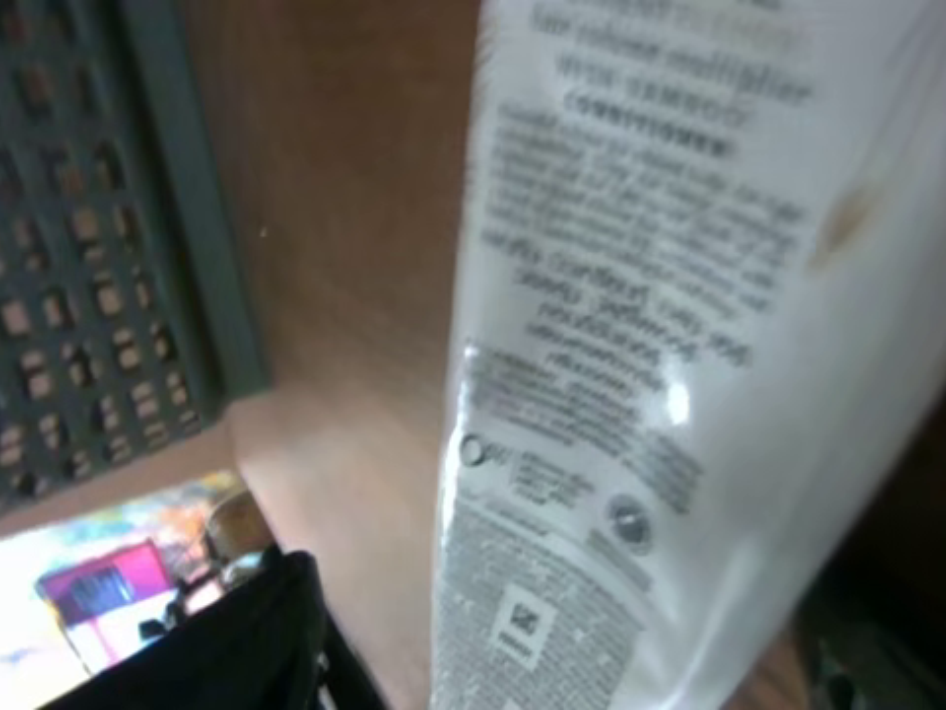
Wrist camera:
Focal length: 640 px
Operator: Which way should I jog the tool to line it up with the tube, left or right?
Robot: That's right.
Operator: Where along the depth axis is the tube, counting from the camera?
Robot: 57 mm.
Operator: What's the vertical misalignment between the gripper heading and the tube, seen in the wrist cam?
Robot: Move 62 mm up.
